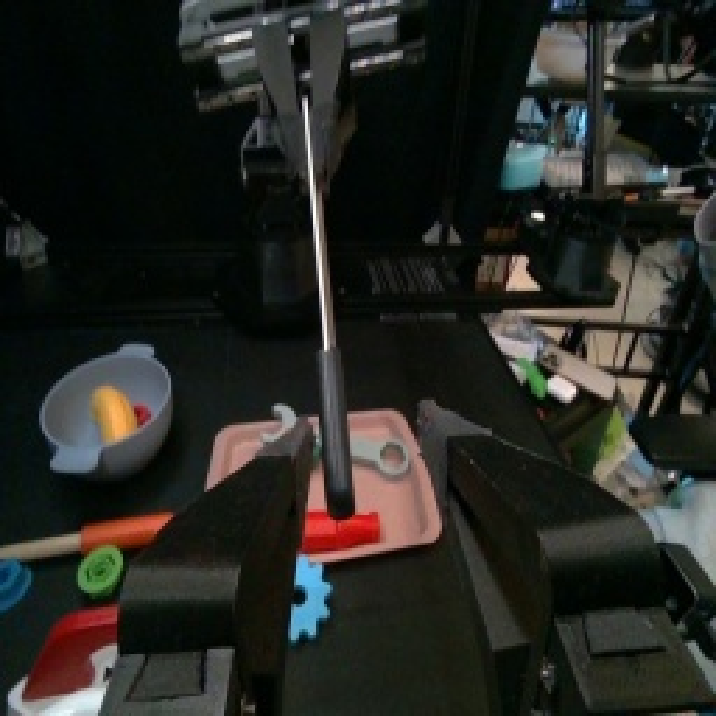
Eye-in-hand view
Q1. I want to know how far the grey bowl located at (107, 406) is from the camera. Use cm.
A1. 46.5

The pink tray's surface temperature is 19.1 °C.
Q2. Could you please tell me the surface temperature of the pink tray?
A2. The pink tray's surface temperature is 19.1 °C.

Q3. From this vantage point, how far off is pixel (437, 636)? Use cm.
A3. 37.3

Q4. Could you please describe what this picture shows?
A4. A robot's gripper reaches over a black table holding toy tools, a bowl of toy food and a pink tray, while another gripper opposite holds up a thin metal rod with a black handle, and cluttered shelves stand in the background.

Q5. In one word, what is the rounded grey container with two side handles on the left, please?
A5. Bowl

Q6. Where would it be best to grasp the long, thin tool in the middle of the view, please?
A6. By its black handle.

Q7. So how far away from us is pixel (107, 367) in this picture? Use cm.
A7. 50.5

